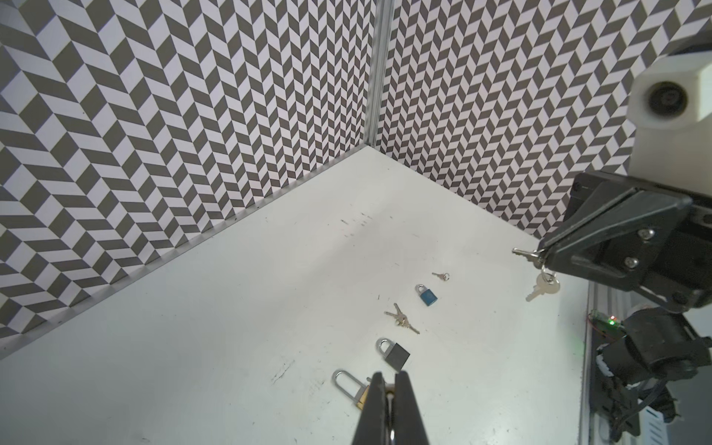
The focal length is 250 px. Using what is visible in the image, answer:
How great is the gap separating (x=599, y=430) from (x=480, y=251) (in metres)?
0.346

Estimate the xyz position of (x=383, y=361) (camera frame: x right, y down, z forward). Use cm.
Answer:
(-0.3, 17.4, 39.7)

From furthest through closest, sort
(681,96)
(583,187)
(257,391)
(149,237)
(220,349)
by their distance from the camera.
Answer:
(149,237) → (220,349) → (257,391) → (583,187) → (681,96)

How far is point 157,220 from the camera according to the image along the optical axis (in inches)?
16.83

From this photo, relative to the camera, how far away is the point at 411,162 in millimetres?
822

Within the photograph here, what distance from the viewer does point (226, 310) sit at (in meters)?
0.403

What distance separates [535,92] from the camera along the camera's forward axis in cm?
55.6

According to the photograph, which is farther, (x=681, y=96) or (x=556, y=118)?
(x=556, y=118)

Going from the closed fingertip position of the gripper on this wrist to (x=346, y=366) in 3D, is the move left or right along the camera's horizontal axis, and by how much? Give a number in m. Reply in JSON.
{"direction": "left", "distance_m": 0.058}

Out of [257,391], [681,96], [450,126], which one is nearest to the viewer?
[681,96]

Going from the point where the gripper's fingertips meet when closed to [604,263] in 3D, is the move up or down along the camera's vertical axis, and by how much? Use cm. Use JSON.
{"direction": "up", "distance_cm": 4.0}

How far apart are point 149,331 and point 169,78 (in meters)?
0.344

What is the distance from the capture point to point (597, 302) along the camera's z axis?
1.820 ft

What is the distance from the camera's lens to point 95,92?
12.09 inches

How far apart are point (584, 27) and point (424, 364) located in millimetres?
647

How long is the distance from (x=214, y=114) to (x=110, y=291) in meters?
0.324

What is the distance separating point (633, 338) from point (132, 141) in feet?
2.655

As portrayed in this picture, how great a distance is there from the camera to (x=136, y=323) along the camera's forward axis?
0.369m

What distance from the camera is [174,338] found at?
366mm

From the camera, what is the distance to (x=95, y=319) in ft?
1.195

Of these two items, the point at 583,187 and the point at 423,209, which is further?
the point at 423,209

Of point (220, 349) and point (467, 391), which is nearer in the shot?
point (220, 349)

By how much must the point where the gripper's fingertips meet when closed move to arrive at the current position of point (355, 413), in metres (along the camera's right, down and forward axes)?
(-0.041, 0.169, 0.252)

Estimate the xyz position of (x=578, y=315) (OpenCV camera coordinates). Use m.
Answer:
(0.404, 0.136, 0.523)

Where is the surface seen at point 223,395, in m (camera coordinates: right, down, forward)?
(-0.218, 0.190, 0.333)

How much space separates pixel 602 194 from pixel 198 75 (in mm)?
526

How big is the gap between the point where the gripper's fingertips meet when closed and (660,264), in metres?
0.201
